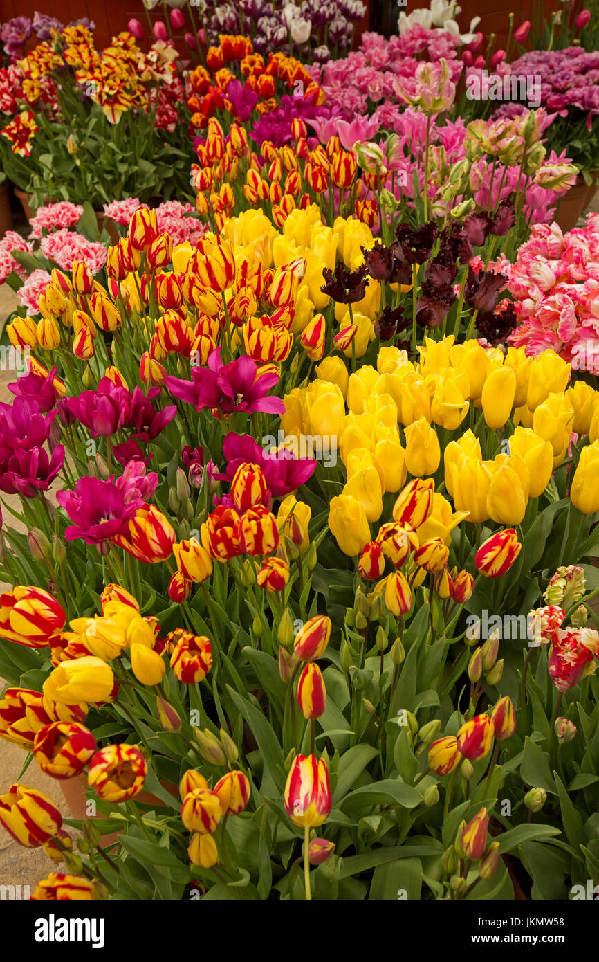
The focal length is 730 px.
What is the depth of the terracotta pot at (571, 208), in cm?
339.5
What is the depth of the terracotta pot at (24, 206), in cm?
359.6
